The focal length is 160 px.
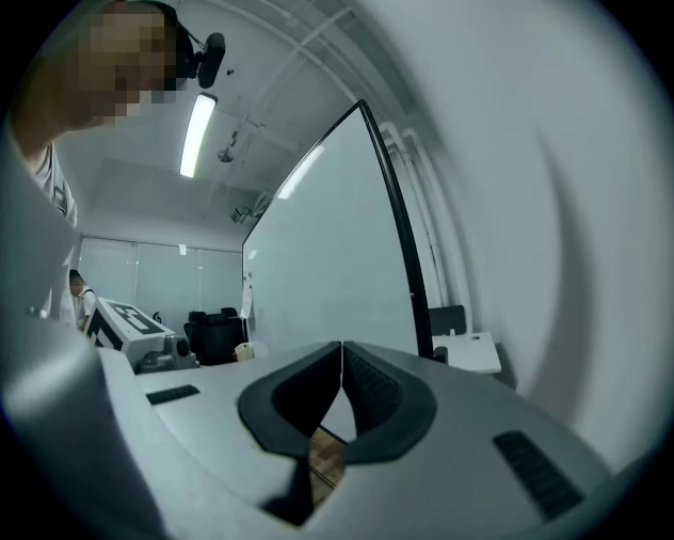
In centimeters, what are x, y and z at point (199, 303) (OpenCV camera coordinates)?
(-227.3, 57.6, 218.9)

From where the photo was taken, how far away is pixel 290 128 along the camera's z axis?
1.570 m

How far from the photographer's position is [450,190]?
1090 millimetres

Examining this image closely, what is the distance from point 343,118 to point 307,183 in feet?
0.721

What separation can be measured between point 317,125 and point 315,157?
1.870 m

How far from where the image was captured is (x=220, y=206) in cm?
253.2

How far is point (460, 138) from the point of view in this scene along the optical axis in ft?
3.034

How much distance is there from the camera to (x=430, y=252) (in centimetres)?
127.3

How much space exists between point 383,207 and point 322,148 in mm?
307

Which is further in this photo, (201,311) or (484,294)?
(201,311)

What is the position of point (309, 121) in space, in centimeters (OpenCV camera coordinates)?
(-34.1, -182.6, 152.7)

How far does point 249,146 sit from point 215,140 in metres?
0.452

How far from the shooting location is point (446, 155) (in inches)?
41.55

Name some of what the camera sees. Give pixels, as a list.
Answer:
- small white table (471,354)

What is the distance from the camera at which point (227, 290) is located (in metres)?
2.555

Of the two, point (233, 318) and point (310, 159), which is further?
point (233, 318)

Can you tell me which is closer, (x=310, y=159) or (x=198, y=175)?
(x=310, y=159)

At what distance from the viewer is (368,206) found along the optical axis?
1.025 ft
